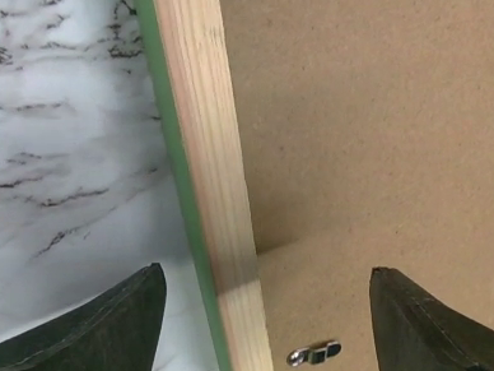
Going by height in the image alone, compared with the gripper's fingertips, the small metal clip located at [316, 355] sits lower.
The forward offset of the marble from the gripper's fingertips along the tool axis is 0.6 centimeters.
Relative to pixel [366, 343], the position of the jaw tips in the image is higher.
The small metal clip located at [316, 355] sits 6.4 centimeters from the gripper's fingertips.
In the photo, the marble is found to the left of the gripper.
